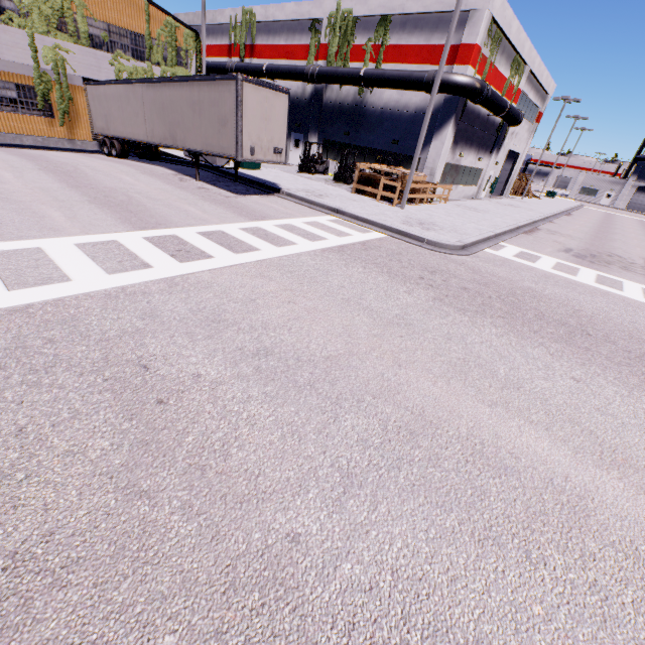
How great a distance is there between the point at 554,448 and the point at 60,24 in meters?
29.0

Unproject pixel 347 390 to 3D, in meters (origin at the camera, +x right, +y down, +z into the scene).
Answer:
(0.33, 0.91, 4.32)

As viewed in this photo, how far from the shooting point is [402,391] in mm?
4492

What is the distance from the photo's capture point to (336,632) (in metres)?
2.19

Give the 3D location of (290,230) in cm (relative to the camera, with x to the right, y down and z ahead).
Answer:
(-106, -306, 1072)

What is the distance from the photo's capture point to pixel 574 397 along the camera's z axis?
506 centimetres

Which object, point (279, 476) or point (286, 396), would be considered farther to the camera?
point (286, 396)

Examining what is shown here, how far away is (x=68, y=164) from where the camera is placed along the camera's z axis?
45.4 ft

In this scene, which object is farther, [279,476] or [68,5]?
[68,5]

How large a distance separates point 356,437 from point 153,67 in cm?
2852

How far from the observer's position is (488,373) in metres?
5.24

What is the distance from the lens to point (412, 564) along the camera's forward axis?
8.61 feet

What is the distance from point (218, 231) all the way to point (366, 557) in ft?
28.8

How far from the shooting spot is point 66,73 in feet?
61.7

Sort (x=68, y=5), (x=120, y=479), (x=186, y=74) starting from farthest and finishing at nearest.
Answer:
(x=186, y=74), (x=68, y=5), (x=120, y=479)

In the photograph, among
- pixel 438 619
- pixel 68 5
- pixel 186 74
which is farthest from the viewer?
pixel 186 74

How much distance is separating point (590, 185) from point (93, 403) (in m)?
89.5

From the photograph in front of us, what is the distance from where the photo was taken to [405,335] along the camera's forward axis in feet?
19.3

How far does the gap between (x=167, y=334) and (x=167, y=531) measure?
2.85 meters

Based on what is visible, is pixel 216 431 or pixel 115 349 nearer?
pixel 216 431

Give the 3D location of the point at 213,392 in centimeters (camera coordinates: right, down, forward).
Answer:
(-132, 84, 389)

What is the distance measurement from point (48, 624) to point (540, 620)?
3.40m

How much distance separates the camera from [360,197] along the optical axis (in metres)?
18.1
